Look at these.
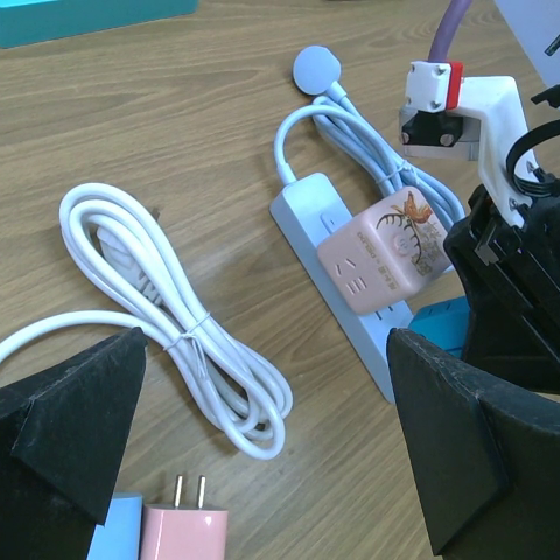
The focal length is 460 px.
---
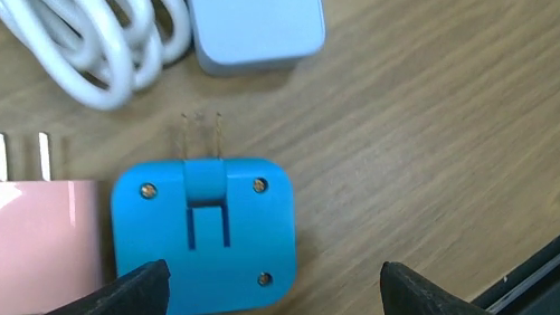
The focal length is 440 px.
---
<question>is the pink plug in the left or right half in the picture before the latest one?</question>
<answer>Right.</answer>
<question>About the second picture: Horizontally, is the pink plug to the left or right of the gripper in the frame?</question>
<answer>Left.</answer>
